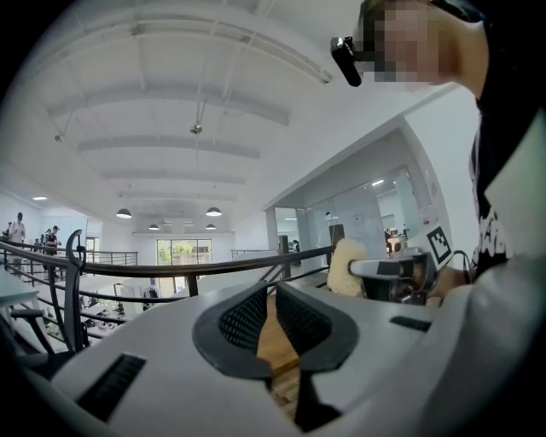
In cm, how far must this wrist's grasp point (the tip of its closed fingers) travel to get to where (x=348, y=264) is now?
14.4

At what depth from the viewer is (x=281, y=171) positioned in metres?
2.84

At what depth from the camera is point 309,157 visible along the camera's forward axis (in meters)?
2.04

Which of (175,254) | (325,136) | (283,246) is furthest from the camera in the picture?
(175,254)

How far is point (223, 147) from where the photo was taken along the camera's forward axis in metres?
3.29

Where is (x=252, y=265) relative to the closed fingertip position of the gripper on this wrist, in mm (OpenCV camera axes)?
(-171, 320, 878)

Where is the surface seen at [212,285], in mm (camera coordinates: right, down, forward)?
(-1093, 1202, 2062)

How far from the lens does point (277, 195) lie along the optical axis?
2.98 m

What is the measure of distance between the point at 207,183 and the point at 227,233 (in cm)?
331.7

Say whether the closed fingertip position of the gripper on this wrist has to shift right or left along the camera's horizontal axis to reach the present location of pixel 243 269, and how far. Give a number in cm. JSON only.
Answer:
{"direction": "left", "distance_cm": 23.5}

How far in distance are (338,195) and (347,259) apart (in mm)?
4257

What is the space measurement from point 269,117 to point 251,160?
5.916 feet

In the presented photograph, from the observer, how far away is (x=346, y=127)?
1.37 meters

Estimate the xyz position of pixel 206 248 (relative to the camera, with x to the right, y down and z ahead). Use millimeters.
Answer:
(-3873, 1738, 6952)

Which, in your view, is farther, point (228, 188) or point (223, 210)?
point (223, 210)

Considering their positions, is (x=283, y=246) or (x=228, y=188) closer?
(x=283, y=246)

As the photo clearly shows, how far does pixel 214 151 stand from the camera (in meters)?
3.21

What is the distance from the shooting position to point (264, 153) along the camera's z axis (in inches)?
140.27

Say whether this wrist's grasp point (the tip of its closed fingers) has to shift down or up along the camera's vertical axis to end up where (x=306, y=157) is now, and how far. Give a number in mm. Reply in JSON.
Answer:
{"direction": "up", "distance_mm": 1128}

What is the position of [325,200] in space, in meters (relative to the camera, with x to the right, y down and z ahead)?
(1.847, -0.660, 4.319)

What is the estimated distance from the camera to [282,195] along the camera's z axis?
301.5 centimetres

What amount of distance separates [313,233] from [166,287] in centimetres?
917.7

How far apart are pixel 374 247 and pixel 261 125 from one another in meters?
4.17

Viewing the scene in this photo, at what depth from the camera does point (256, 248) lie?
15.842 ft

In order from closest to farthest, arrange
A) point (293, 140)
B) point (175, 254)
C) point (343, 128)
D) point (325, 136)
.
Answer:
point (343, 128)
point (325, 136)
point (293, 140)
point (175, 254)

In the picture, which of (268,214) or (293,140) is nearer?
(293,140)

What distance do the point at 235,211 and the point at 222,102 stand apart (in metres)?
5.08
